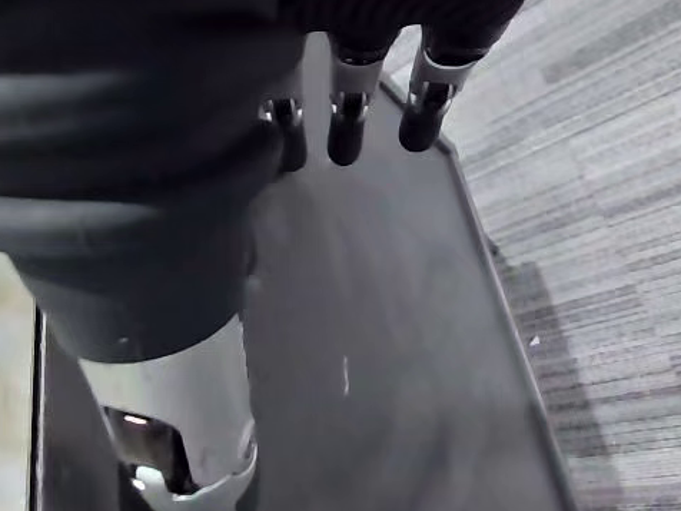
camera to pixel (641, 344) distance pls
[A] 12.9 inches [B] 22.2 inches [C] 4.3 inches [D] 7.5 inches
Answer:
B
What's the range from the camera to pixel (551, 33)?
[A] 27.7 inches [B] 56.7 inches [C] 238.1 inches [D] 116.2 inches
Answer:
A
which one is more distant pixel (605, 171) or pixel (173, 372)
[A] pixel (173, 372) [B] pixel (605, 171)
Answer:
B
